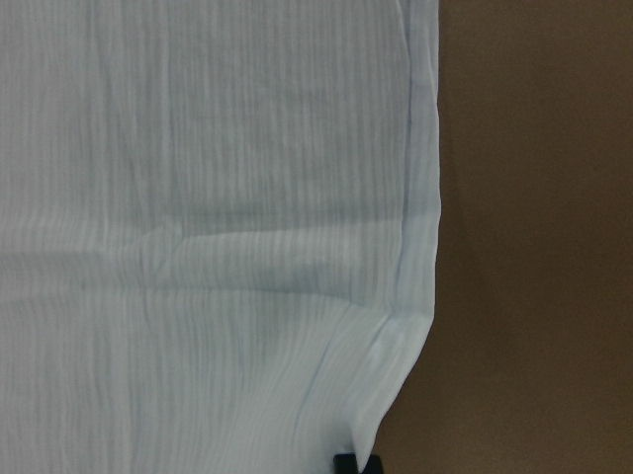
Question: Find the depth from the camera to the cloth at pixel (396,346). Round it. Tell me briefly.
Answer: Maybe 21 centimeters.

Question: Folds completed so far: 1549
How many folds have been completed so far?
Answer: So far, 1549 folds have been completed.

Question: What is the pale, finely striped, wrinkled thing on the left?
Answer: It is a piece of cloth.

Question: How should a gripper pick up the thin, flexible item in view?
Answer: Pinch it gently at an edge or a raised fold and lift slowly so it doesn't snag or slip.

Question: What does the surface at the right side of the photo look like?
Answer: A plain brown surface

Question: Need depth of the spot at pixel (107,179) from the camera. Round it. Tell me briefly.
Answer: 23 centimeters.

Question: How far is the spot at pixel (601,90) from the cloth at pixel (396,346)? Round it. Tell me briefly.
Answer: About 15 centimeters.

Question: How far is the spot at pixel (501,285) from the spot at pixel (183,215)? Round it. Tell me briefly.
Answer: Just about 16 centimeters.

